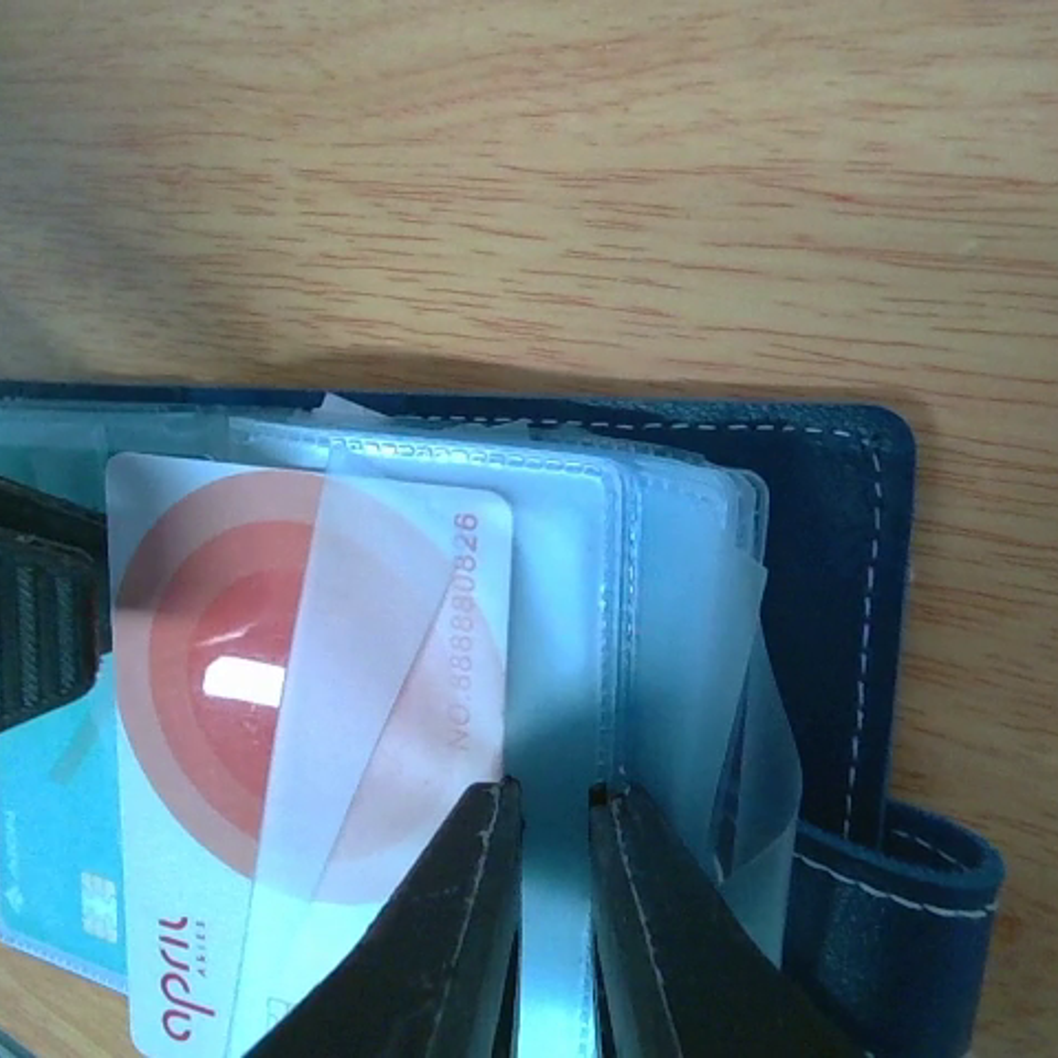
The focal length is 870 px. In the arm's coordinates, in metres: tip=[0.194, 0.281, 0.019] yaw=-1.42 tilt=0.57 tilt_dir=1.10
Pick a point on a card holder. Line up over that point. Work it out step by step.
Card holder: pixel (893, 909)
Going straight down, the gripper lands at: (556, 829)
Offset right in the picture ≈ 0.035 m
Offset up in the picture ≈ 0.003 m
Picture right, in the arm's axes = (cos(yaw), sin(yaw)) = (cos(-1.42), sin(-1.42)) = (0.150, -0.989)
Picture up, in the arm's axes = (-sin(yaw), cos(yaw)) = (0.989, 0.150)
Move = offset right · picture right + offset up · picture up = 0.035 · (0.150, -0.989) + 0.003 · (0.989, 0.150) = (0.008, -0.034) m
Target = tip + move = (0.194, 0.281) + (0.008, -0.034) = (0.202, 0.247) m
Length of the move = √(0.008² + (-0.034)²) = 0.035 m
Lined up before the move (within 0.02 m)? 0.035 ≥ 0.02, so no
